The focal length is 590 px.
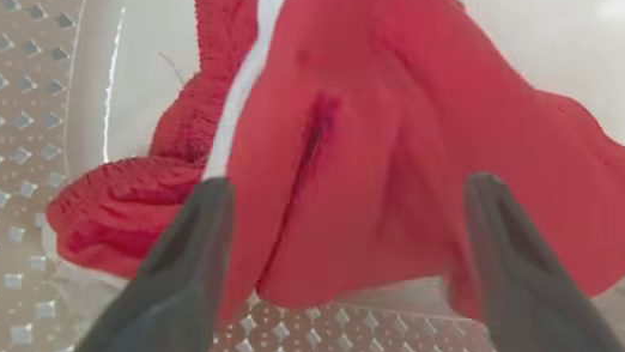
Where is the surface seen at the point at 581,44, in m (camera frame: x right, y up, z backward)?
(0.131, 0.064, -0.276)

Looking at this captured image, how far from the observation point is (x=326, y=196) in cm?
18.5

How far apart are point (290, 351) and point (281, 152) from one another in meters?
0.078

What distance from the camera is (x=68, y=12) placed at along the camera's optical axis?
0.217 m

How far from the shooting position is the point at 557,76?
10.94 inches

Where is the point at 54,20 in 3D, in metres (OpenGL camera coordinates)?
(-0.089, 0.054, -0.209)

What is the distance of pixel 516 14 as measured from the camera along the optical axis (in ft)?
0.893

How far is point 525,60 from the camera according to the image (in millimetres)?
276

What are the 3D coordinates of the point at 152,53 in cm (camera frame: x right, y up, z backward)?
(-6.8, 5.3, -25.8)

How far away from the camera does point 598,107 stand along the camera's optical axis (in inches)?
11.05

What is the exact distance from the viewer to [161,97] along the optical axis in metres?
0.259

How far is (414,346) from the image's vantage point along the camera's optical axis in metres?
0.243

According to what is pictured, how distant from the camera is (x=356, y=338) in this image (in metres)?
0.239
